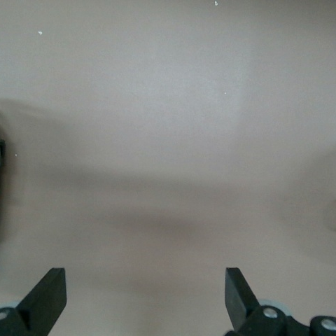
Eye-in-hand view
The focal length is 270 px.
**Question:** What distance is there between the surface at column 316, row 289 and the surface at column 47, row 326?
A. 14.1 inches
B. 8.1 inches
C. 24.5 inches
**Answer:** C.

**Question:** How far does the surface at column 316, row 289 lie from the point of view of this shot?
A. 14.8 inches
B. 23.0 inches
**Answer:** B.

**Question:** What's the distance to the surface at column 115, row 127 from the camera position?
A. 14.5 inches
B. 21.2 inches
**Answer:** B.

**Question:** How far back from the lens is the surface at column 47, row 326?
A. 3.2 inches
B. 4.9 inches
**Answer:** B.

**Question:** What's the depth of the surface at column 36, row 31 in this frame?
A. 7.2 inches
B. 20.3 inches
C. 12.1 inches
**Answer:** B.

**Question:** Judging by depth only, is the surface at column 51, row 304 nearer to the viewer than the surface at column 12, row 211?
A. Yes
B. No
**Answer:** A.

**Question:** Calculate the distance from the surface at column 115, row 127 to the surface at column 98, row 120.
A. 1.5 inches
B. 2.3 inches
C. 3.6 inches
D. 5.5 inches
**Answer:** A.

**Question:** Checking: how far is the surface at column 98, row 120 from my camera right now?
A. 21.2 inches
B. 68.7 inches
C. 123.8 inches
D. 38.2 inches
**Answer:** A.

